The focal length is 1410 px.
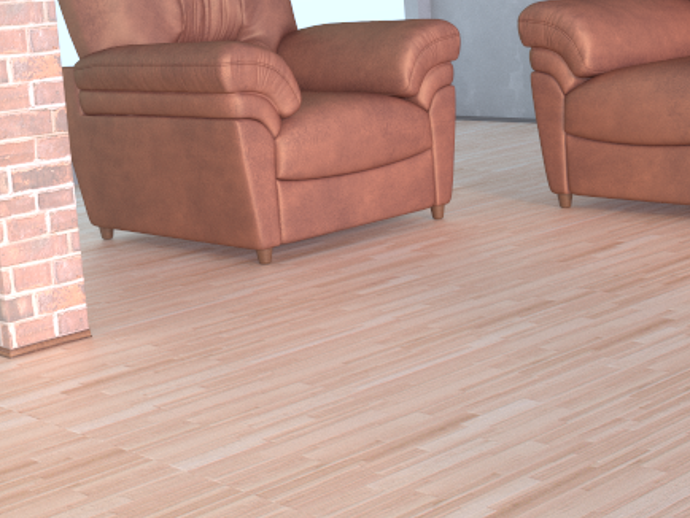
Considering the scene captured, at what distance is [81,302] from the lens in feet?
10.8

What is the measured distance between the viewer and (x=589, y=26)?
167 inches

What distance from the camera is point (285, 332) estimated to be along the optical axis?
3.20m

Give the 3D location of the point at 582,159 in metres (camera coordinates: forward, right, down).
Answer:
(4.30, 0.73, -0.31)

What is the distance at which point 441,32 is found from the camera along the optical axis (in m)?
4.28

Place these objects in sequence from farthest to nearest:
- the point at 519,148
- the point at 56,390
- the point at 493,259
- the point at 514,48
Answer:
the point at 514,48
the point at 519,148
the point at 493,259
the point at 56,390

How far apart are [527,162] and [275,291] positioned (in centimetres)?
208

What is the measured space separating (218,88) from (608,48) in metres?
1.26

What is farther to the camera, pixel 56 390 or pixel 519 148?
pixel 519 148

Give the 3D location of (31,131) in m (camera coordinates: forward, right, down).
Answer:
(3.15, -0.69, -0.28)

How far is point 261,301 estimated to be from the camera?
352 centimetres

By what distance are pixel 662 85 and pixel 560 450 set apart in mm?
1971

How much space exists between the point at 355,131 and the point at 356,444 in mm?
1766

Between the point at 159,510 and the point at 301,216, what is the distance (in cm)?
184

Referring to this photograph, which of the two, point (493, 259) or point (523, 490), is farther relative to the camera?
point (493, 259)

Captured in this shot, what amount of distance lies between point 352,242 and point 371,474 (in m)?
1.92

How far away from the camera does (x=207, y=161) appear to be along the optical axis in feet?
12.9

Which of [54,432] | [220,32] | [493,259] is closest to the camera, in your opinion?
[54,432]

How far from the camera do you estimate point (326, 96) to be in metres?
4.13

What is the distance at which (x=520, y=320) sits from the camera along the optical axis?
314 centimetres

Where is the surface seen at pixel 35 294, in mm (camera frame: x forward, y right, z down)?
(3201, -690, 78)

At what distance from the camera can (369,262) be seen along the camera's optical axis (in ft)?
12.7

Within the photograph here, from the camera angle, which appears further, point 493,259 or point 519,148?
point 519,148
